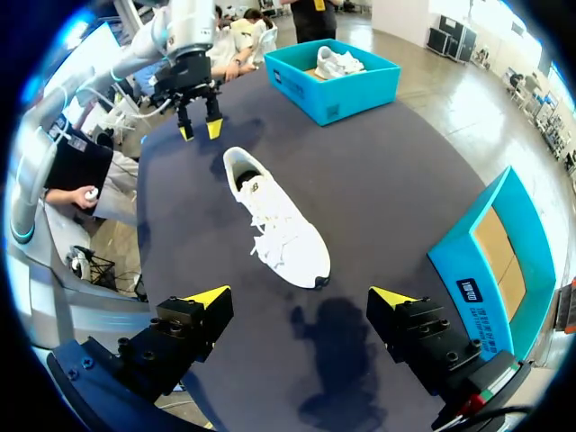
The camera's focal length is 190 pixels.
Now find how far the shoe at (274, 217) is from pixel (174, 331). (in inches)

10.0

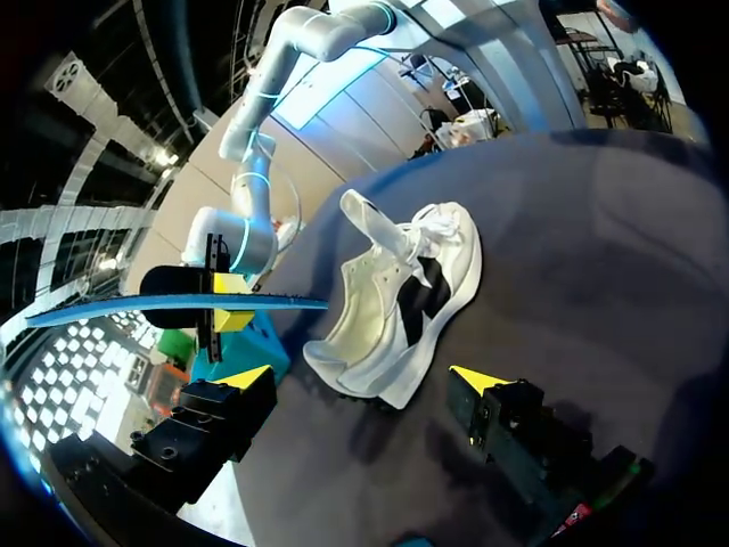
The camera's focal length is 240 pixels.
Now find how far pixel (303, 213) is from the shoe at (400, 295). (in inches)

85.2

